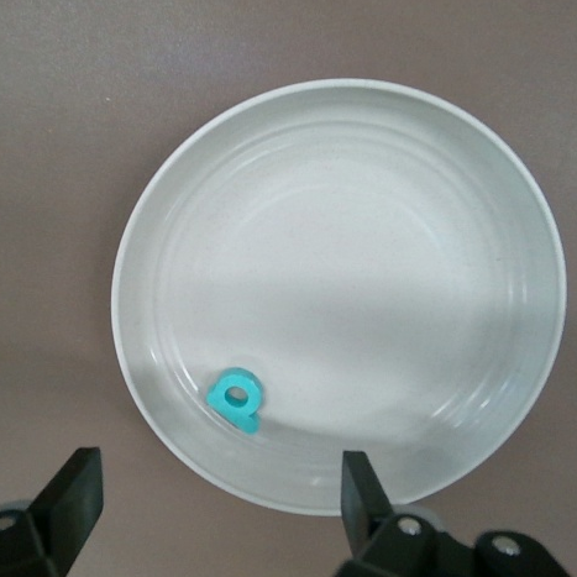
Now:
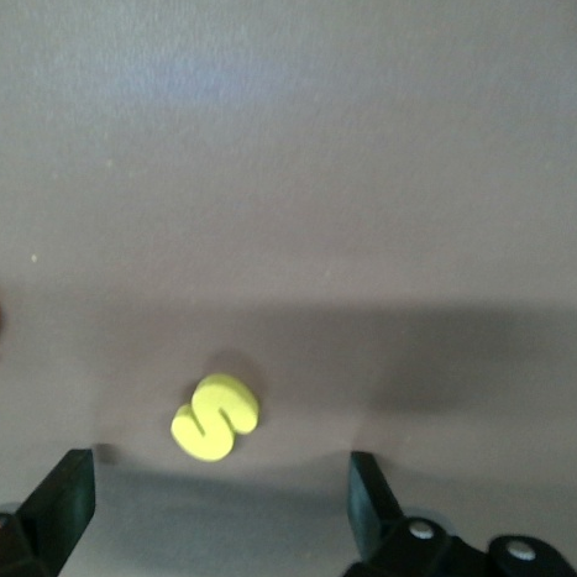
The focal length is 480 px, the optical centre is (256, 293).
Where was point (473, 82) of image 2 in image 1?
[39, 362]
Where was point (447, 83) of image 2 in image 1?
[26, 360]
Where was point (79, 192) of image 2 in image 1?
out of view
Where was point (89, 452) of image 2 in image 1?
on the gripper
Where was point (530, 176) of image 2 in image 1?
[67, 409]
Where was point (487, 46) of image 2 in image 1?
[45, 347]
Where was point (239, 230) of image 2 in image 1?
out of view
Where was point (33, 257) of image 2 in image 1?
out of view
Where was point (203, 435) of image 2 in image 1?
out of view
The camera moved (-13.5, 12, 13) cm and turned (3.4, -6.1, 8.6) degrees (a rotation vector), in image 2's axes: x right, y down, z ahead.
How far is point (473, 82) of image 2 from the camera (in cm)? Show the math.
In image 1: (39, 362)
Lens distortion: small
Without the rotation = (39, 362) rotated by (-3.4, 6.1, -8.6) degrees = (110, 415)
Disparity in x = 110 - 473 = -363 px
Pixels from centre = 110 - 256 = -146 px
Depth = (focal length * move right - pixels from centre * move ahead) / disparity = (480 * (-13.5) - (-146) * 13) / (-363) = (-6480 - (-1898)) / (-363) = -4582 / (-363) = 12.6 cm
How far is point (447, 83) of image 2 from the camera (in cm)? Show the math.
In image 1: (26, 360)
Lens distortion: small
Without the rotation = (26, 360) rotated by (-3.4, 6.1, -8.6) degrees = (98, 415)
Disparity in x = 98 - 447 = -349 px
Pixels from centre = 98 - 256 = -158 px
Depth = (focal length * move right - pixels from centre * move ahead) / disparity = (480 * (-13.5) - (-158) * 13) / (-349) = (-6480 - (-2054)) / (-349) = -4426 / (-349) = 12.7 cm
